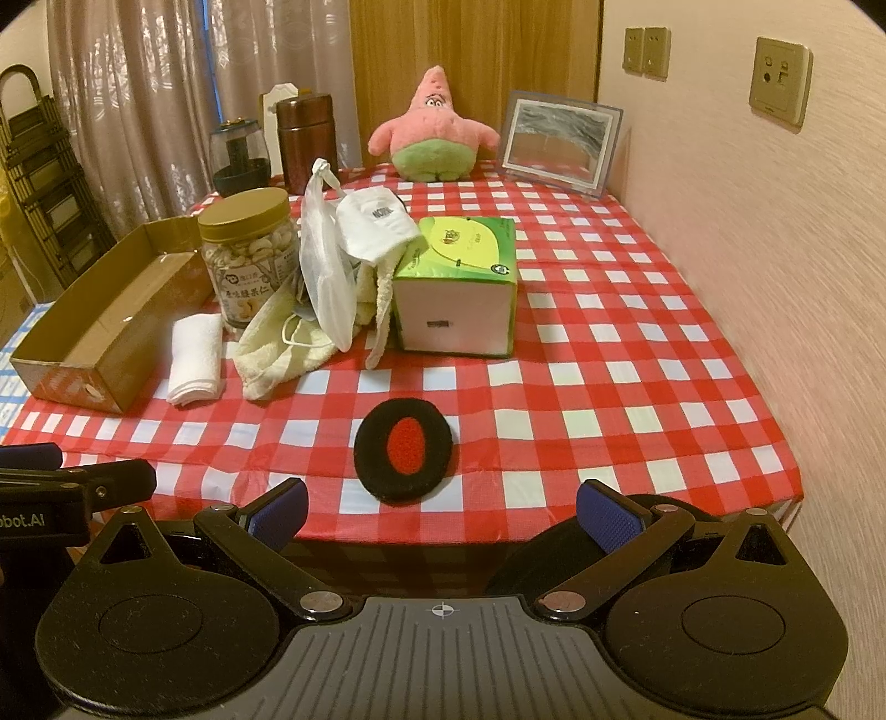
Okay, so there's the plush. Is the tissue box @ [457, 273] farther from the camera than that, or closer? closer
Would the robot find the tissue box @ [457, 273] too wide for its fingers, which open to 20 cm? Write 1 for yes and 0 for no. 0
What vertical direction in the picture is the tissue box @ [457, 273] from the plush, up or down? down
